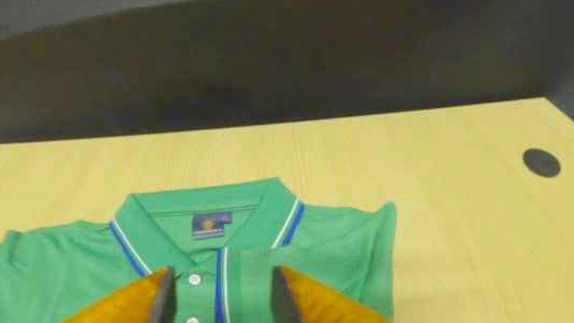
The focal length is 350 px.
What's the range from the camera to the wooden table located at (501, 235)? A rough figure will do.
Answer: The estimated depth of the wooden table located at (501, 235) from the camera is 11 in.
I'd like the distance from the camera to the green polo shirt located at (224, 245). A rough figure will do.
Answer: The camera is separated from the green polo shirt located at (224, 245) by 10 in.
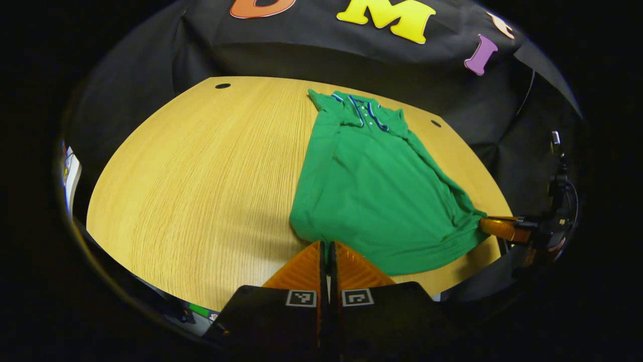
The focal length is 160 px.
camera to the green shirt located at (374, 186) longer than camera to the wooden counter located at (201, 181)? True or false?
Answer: true
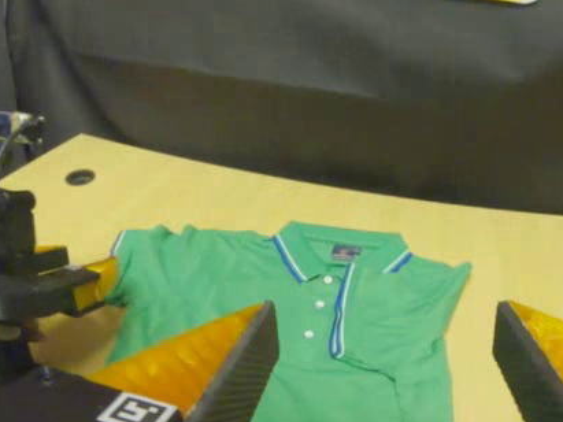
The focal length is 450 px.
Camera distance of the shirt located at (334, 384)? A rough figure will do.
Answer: Looking through the camera, the shirt located at (334, 384) is about 16 in away.
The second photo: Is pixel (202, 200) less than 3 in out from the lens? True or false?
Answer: false
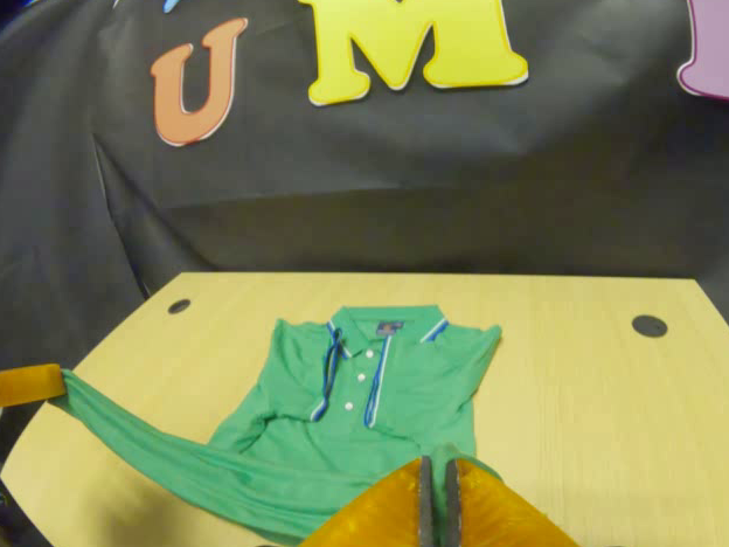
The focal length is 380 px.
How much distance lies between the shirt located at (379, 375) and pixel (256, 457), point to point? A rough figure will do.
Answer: The distance separating the shirt located at (379, 375) and pixel (256, 457) is roughly 7 in.
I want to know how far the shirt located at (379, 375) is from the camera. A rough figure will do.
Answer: The depth of the shirt located at (379, 375) is 17 in.
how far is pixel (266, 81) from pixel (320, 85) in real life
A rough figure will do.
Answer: Going straight from pixel (320, 85) to pixel (266, 81) covers 4 in.
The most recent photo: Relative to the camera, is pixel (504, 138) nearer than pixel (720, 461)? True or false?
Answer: false
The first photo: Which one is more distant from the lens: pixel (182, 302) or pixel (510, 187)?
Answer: Of pixel (182, 302) and pixel (510, 187), the more remote from the camera is pixel (510, 187).
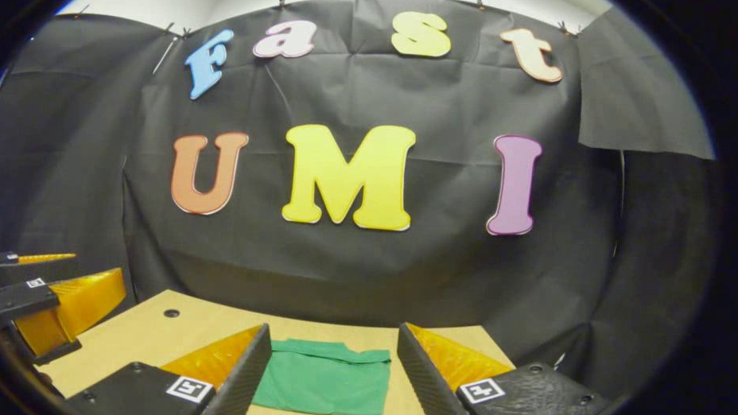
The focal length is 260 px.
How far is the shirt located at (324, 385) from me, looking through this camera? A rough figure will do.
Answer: Relative to the camera, the shirt located at (324, 385) sits at a depth of 16 in.
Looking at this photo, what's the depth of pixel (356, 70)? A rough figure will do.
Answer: The distance between the lens and pixel (356, 70) is 27 in.
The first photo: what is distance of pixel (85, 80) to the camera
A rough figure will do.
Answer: Pixel (85, 80) sits 14 in from the camera.
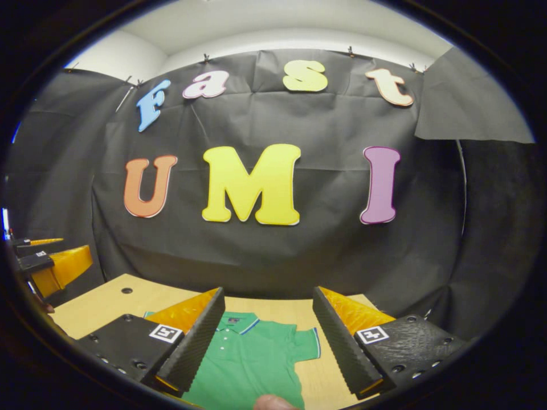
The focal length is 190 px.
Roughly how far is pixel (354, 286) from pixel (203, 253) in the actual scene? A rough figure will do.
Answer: The distance separating pixel (354, 286) and pixel (203, 253) is roughly 25 in.
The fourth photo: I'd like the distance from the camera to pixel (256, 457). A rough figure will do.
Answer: Pixel (256, 457) appears at a camera distance of 14 in.
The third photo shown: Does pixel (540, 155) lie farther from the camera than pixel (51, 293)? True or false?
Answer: true
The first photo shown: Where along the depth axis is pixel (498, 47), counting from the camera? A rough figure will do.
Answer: The camera's distance to pixel (498, 47) comes out to 15 in.
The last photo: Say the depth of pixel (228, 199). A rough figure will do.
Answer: Looking through the camera, pixel (228, 199) is about 25 in away.
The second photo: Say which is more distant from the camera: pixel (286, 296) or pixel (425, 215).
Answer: For pixel (286, 296) versus pixel (425, 215), the deeper object is pixel (425, 215).
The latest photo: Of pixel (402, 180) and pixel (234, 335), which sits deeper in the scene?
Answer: Between pixel (402, 180) and pixel (234, 335), the object deeper in the scene is pixel (402, 180).
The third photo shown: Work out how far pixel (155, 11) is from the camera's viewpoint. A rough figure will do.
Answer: Pixel (155, 11) has a depth from the camera of 25 in.
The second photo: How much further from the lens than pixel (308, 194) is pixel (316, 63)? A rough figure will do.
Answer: Subtracting the depth of pixel (308, 194) from that of pixel (316, 63) gives 8 in.
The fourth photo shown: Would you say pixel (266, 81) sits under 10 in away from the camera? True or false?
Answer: false
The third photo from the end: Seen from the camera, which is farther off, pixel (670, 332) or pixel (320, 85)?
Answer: Between pixel (670, 332) and pixel (320, 85), the one lying at greater depth is pixel (320, 85).
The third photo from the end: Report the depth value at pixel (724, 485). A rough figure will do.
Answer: Pixel (724, 485) sits 7 in from the camera.
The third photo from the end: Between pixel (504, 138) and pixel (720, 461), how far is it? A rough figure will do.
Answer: The actual distance between pixel (720, 461) and pixel (504, 138) is close to 22 in.
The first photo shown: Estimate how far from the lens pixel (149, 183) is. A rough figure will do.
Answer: Along the camera's viewing axis, pixel (149, 183) is 13 in out.
